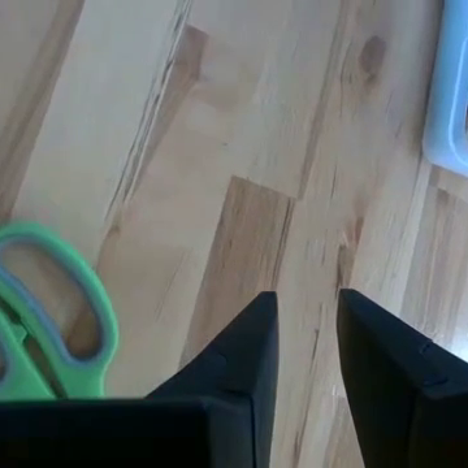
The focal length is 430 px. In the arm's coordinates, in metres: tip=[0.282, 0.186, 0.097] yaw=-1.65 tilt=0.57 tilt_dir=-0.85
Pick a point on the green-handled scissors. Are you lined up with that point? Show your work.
Green-handled scissors: pixel (21, 384)
Spot straight below the gripper: (197, 281)
Offset right in the image ≈ -0.072 m
Offset up in the image ≈ -0.038 m
Image right, in the arm's axes = (cos(yaw), sin(yaw)) = (cos(-1.65), sin(-1.65)) = (-0.079, -0.997)
Image up, in the arm's axes = (-sin(yaw), cos(yaw)) = (0.997, -0.079)
Move = offset right · image right + offset up · image up = -0.072 · (-0.079, -0.997) + (-0.038) · (0.997, -0.079) = (-0.032, 0.075) m
Goal = tip + move = (0.282, 0.186) + (-0.032, 0.075) = (0.250, 0.261) m
Length of the move = √((-0.032)² + 0.075²) = 0.082 m
Lined up (within 0.02 m)? 0.082 ≥ 0.02, so no
